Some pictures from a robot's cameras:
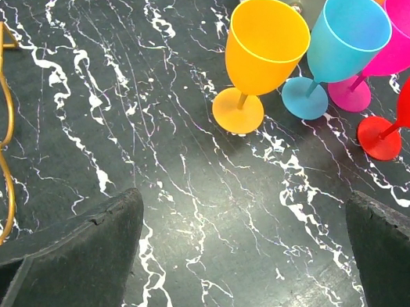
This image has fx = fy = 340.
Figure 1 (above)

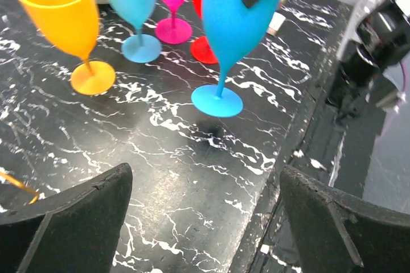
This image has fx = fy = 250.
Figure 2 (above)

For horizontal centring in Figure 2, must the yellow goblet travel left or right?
Right.

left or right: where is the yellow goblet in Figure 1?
Right.

